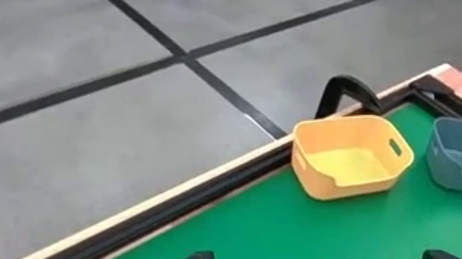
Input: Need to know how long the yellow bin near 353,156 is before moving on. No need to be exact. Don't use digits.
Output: one hundred seventy-one millimetres
